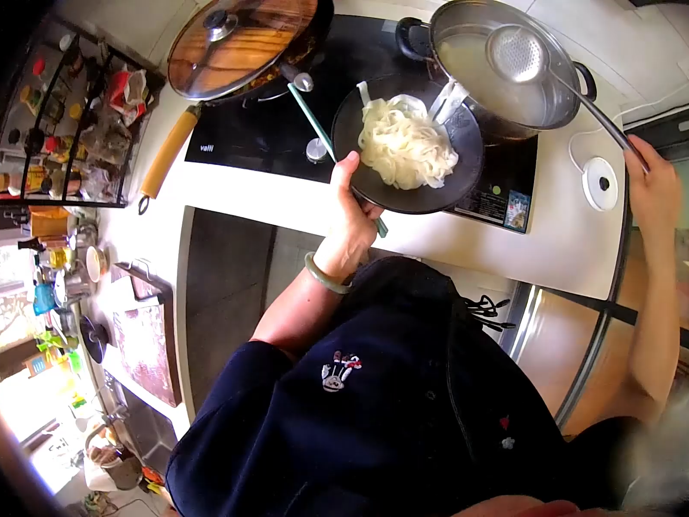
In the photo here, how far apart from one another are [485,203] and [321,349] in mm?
419

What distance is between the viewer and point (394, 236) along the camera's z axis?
0.52 meters

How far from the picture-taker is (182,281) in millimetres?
610

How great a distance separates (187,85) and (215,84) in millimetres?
64

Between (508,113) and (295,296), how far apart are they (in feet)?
1.54

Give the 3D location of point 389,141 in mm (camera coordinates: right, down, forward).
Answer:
(54, -147, 309)

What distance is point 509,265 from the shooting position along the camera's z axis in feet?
1.57

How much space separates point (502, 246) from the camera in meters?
0.47

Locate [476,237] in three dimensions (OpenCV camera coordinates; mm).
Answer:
(262, -42, 479)

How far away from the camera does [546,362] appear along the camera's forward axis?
3.620 ft

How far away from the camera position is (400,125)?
30.5 centimetres

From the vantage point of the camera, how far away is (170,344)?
58.9 cm

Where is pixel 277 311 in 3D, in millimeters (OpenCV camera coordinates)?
(-88, 69, 335)

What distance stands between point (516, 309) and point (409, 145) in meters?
1.29

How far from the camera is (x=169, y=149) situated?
307 mm

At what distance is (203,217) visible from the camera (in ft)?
2.14
